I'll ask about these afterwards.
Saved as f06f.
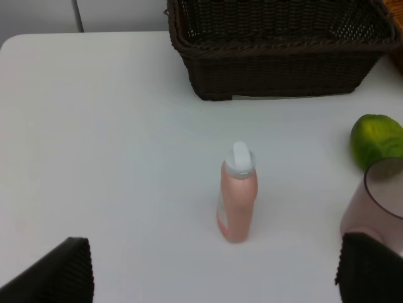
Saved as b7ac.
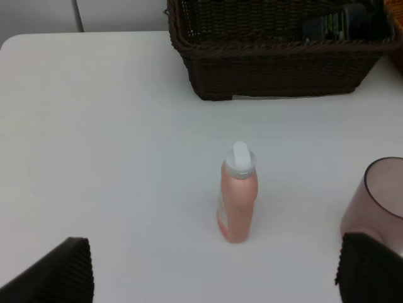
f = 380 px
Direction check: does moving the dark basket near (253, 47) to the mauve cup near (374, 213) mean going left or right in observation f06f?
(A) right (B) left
A
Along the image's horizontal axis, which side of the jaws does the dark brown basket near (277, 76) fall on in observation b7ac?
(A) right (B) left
A
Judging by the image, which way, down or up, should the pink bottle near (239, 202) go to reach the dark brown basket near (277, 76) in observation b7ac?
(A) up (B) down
A
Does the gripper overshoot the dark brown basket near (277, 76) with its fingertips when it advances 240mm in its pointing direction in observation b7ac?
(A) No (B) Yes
A
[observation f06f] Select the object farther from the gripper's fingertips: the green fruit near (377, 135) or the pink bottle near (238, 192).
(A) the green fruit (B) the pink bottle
A
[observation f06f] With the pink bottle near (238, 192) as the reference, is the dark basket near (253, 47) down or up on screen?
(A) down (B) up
B
